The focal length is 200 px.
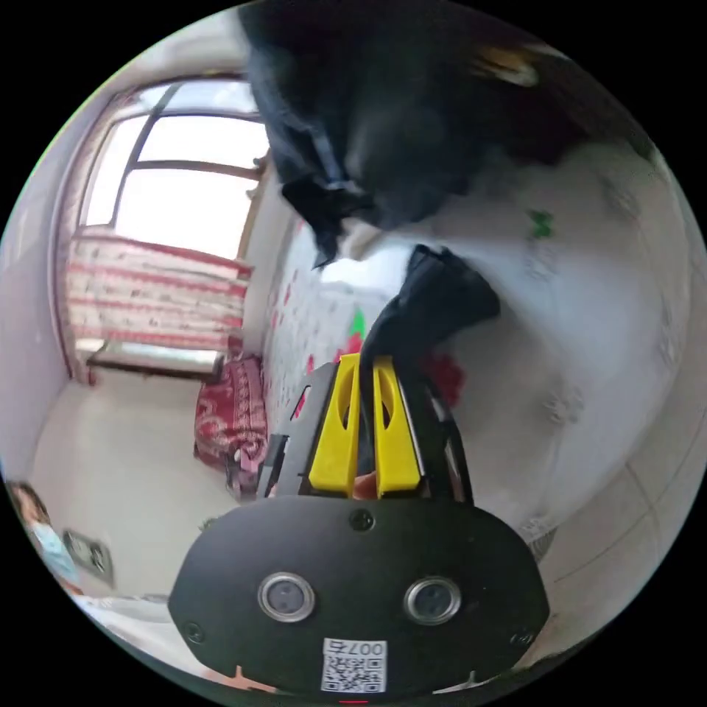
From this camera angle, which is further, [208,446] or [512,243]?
[208,446]

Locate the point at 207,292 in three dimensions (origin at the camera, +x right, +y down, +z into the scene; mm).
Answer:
(-1205, -565, 1366)

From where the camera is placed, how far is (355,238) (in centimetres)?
39.9

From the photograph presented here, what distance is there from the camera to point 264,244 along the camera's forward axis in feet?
4.545

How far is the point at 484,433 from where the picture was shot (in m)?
0.167

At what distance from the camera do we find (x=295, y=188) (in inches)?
14.25

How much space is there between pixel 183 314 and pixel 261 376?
0.890 m

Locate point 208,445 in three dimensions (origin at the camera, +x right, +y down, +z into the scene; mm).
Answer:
(-1085, 614, 1214)

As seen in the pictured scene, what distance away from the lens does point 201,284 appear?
130.6 centimetres

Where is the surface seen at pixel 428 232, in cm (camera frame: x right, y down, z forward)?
(10.9, -19.4, 26.1)

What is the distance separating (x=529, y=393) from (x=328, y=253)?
1.993ft

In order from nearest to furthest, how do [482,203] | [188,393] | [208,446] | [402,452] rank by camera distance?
[402,452] → [482,203] → [208,446] → [188,393]

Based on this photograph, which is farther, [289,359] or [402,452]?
[289,359]

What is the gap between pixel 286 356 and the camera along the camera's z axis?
0.978 m

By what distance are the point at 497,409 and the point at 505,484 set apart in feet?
0.234

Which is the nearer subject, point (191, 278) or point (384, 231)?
point (384, 231)

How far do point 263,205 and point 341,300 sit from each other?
142.8 centimetres

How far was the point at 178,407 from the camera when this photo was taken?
5.131 ft

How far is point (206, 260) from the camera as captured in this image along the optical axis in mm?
1219

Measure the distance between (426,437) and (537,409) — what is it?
140mm

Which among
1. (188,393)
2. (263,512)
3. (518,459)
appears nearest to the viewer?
(263,512)

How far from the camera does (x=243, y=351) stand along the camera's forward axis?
1.805 metres
